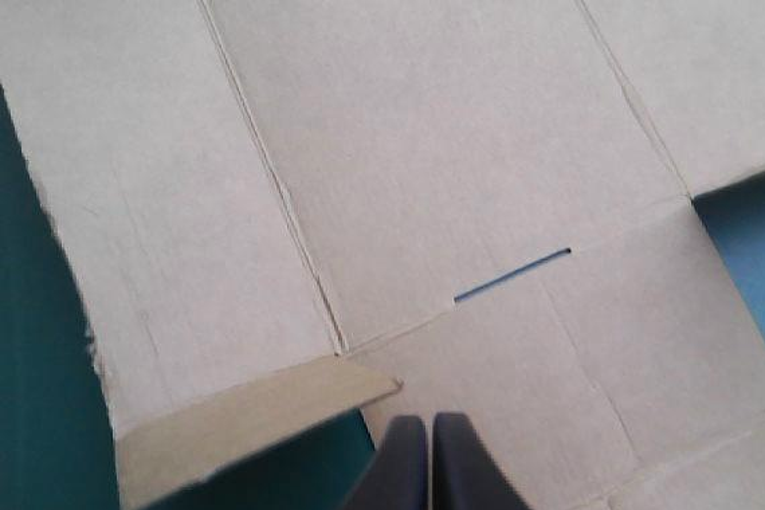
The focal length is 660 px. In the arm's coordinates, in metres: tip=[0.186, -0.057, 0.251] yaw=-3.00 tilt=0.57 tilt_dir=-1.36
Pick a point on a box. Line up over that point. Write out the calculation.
Box: pixel (469, 175)
Where the gripper would land: (448, 439)
Gap right in the picture ≈ 0.015 m
Gap up in the picture ≈ 0.124 m
Picture right, in the arm's axes = (cos(yaw), sin(yaw)) = (cos(-3.00), sin(-3.00)) = (-0.990, -0.141)
Picture up, in the arm's axes = (-sin(yaw), cos(yaw)) = (0.141, -0.990)
Move = gap right × picture right + gap up × picture up = 0.015 × (-0.990, -0.141) + 0.124 × (0.141, -0.990) = (0.003, -0.125) m
New position = tip + move = (0.186, -0.057) + (0.003, -0.125) = (0.189, -0.182) m
Length of the move = √(0.003² + (-0.125)²) = 0.125 m
Lined up before the move (within 0.02 m)? 0.125 ≥ 0.02, so no
